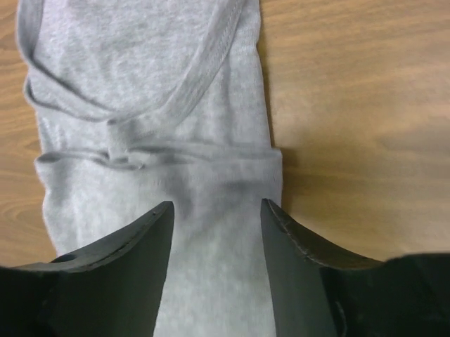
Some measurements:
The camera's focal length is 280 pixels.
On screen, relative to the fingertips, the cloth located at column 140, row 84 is higher.
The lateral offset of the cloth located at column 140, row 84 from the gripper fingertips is 0.054 m to the left.
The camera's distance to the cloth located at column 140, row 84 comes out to 0.192 m.
